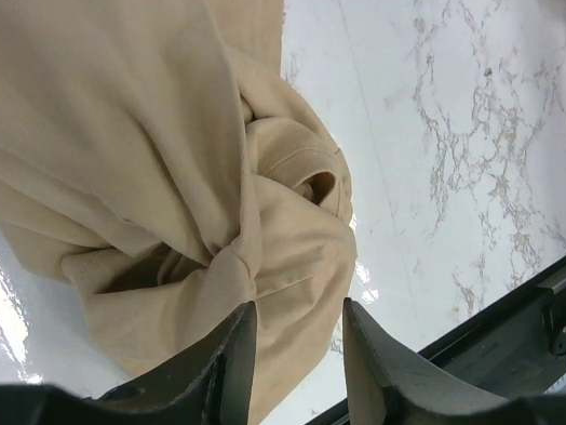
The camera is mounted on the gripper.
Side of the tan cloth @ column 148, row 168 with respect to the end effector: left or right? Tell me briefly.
Left.
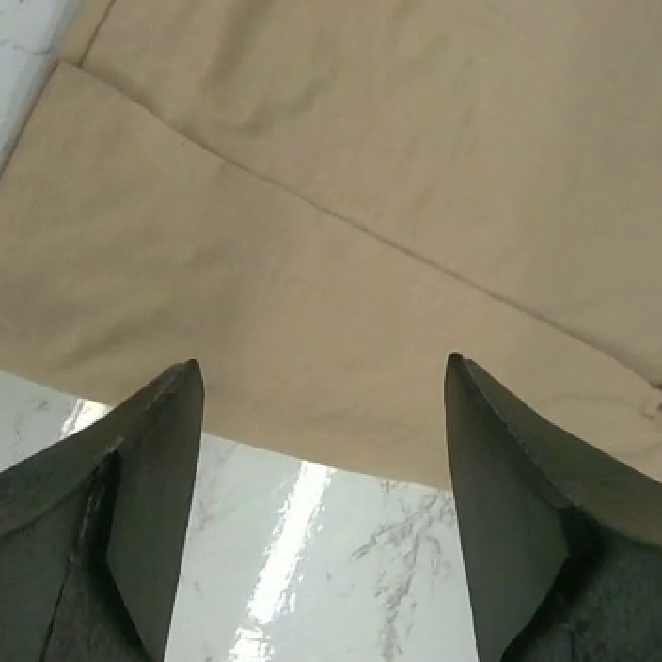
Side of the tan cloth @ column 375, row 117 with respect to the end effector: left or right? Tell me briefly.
Right.
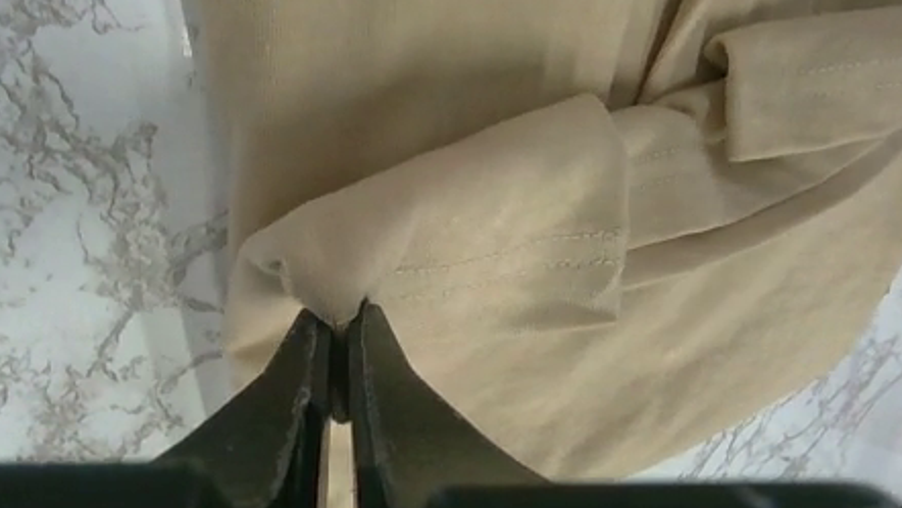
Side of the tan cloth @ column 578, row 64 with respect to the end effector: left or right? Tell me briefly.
Right.
